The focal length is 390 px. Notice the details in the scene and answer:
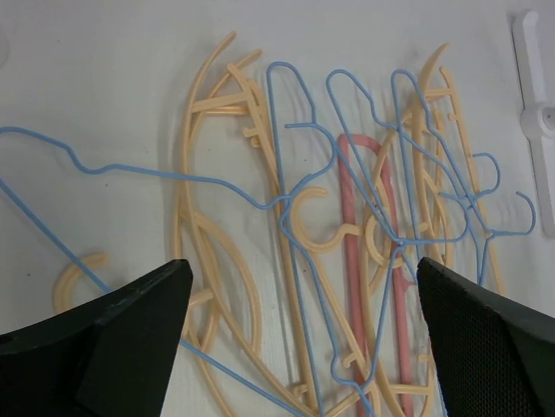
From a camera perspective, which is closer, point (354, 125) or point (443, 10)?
point (354, 125)

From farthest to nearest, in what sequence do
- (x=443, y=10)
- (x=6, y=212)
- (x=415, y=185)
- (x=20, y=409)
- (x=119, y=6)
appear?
(x=443, y=10) → (x=415, y=185) → (x=119, y=6) → (x=6, y=212) → (x=20, y=409)

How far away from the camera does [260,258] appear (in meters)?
0.37

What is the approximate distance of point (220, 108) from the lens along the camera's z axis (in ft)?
1.21

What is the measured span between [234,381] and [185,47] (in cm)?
31.2

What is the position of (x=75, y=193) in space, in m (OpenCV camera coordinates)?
(-0.161, -0.012, 0.319)

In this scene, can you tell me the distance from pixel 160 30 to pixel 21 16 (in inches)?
4.26

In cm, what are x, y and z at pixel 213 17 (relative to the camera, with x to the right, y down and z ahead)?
(-6.5, -19.2, 40.0)

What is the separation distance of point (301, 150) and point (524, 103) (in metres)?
0.43

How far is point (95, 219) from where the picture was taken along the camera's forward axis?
321mm

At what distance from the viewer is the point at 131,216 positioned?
33.2cm

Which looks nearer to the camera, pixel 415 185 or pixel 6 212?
pixel 6 212

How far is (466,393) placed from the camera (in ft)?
0.33

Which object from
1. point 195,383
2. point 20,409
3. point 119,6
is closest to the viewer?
point 20,409

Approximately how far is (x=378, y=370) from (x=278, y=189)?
20.6 cm

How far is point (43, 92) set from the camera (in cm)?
32.4

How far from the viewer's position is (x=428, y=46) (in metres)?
0.53

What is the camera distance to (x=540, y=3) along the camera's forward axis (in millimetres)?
681

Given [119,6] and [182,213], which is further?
[119,6]

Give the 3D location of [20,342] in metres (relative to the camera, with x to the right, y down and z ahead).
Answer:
(-0.049, 0.026, 0.076)

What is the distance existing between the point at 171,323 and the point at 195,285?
21.6 centimetres

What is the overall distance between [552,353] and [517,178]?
1.936ft

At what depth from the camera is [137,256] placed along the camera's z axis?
327mm
